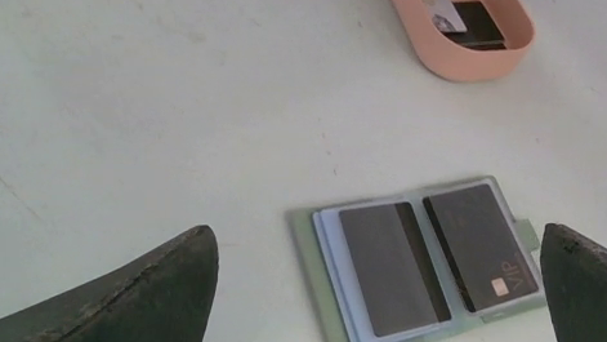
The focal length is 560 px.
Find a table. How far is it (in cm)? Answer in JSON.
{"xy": [93, 53], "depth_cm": 39.7}
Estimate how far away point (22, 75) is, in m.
0.372
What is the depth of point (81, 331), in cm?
8.2
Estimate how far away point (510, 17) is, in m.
0.501
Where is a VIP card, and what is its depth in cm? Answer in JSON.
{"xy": [483, 248], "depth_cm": 38.0}
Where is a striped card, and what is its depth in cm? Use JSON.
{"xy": [392, 270], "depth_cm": 35.6}
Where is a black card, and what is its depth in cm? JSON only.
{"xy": [469, 22], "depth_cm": 51.5}
